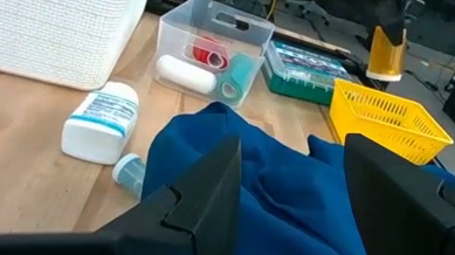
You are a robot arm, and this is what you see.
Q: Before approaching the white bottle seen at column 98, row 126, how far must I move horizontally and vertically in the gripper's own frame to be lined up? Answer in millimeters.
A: You'd move 146 millimetres left and 80 millimetres down.
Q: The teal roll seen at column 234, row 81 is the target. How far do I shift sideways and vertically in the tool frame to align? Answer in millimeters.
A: The gripper should go 47 millimetres left and 100 millimetres down.
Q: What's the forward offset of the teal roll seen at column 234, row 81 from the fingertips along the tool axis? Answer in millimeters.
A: Approximately 363 millimetres.
